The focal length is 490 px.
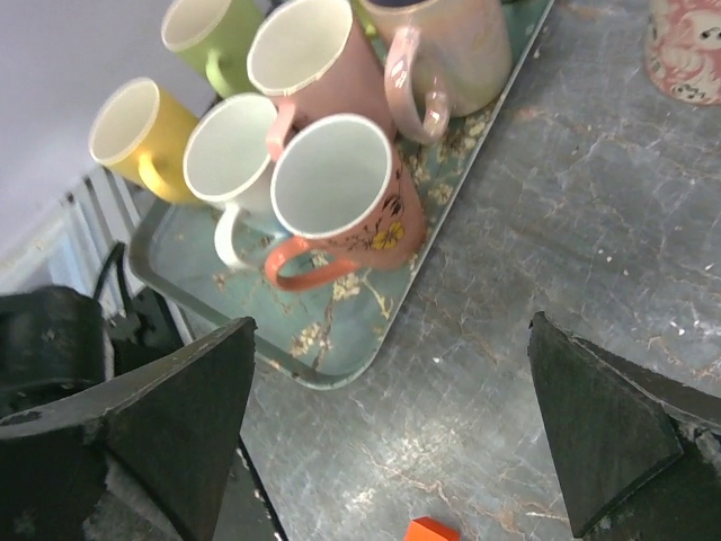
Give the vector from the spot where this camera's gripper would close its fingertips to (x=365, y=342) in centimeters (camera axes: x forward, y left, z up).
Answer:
(21.1, 0.5, -3.6)

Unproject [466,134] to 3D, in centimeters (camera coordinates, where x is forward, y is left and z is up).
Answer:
(38.0, -8.5, 10.7)

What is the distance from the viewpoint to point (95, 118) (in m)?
0.565

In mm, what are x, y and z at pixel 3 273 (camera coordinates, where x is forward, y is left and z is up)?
(618, 430, -3)

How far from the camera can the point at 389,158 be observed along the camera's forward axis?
0.908 feet

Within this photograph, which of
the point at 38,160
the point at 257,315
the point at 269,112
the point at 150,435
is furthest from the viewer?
the point at 38,160

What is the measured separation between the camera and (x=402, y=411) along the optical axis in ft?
1.097

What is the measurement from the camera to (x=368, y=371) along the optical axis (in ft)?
1.168

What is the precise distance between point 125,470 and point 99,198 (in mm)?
578

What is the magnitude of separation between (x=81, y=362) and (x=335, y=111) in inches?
9.32

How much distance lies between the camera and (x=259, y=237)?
1.453 ft

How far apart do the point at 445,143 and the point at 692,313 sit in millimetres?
213

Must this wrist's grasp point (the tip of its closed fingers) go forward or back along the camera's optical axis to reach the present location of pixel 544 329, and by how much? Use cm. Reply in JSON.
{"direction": "back", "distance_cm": 1.9}

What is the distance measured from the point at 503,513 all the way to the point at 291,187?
0.783 ft

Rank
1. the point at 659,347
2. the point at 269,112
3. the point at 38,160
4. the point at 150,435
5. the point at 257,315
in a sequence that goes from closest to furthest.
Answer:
1. the point at 150,435
2. the point at 659,347
3. the point at 269,112
4. the point at 257,315
5. the point at 38,160

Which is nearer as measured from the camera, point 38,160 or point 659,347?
point 659,347

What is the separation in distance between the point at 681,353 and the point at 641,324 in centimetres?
2.6

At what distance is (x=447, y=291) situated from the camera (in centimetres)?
34.9

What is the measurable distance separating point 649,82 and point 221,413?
1.182ft

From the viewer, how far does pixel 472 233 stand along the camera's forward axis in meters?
0.355

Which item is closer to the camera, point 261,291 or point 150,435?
point 150,435

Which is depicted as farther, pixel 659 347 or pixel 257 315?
pixel 257 315

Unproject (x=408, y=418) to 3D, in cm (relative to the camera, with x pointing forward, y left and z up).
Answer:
(33.2, -3.3, -10.1)

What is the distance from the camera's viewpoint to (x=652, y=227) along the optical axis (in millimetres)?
299

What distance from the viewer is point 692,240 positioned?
28.6cm

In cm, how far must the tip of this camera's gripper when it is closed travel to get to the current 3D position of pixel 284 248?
17.6

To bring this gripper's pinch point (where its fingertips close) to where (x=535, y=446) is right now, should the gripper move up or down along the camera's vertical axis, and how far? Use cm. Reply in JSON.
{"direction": "down", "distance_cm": 9.0}
